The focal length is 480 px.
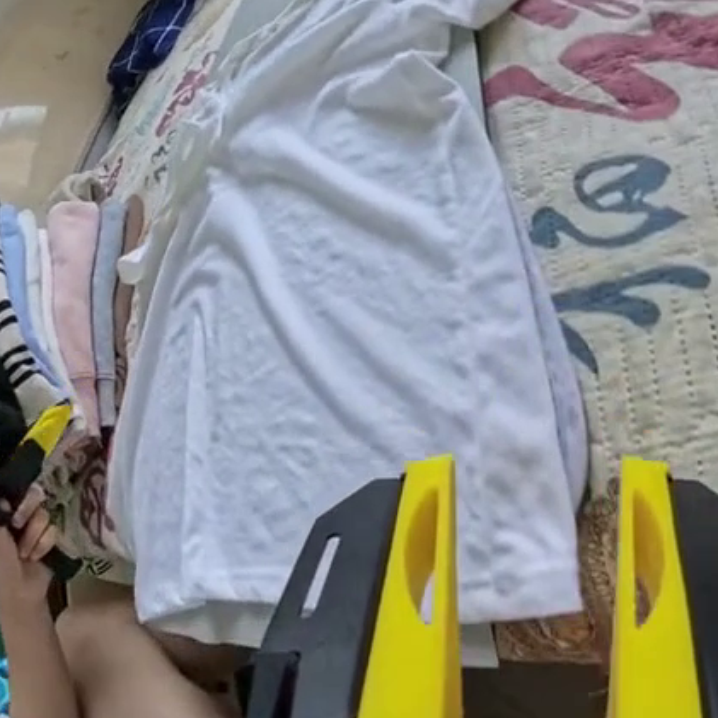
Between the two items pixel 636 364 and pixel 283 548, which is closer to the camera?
pixel 636 364

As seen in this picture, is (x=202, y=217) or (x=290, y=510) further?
(x=202, y=217)

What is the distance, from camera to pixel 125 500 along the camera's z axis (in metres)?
0.587

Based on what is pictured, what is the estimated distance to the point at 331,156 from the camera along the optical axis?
1.332 ft

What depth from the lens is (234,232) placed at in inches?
19.36

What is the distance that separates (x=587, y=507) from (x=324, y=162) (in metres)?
0.344

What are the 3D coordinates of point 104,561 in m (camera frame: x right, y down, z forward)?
(-0.460, 0.308, 0.753)

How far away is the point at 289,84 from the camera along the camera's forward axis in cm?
52.2

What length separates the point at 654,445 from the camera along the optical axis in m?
0.184

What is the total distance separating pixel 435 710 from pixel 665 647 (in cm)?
3.7

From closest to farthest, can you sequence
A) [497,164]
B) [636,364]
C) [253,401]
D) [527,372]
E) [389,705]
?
1. [389,705]
2. [636,364]
3. [527,372]
4. [497,164]
5. [253,401]

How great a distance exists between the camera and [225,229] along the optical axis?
509mm

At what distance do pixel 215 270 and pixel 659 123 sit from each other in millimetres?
411

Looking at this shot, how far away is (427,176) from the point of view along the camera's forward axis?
1.045 feet

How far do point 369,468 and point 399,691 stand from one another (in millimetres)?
229

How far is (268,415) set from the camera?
37.4cm

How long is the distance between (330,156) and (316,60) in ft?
0.593

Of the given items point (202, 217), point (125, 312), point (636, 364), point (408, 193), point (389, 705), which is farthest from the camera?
point (125, 312)

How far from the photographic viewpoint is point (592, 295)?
22.8 cm

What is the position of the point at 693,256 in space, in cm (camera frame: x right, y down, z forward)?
(15.5, -5.8, 19.5)

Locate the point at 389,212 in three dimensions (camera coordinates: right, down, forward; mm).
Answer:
(17, -100, 332)

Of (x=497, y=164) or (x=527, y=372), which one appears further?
(x=497, y=164)

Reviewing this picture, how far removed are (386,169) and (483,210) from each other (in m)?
0.102
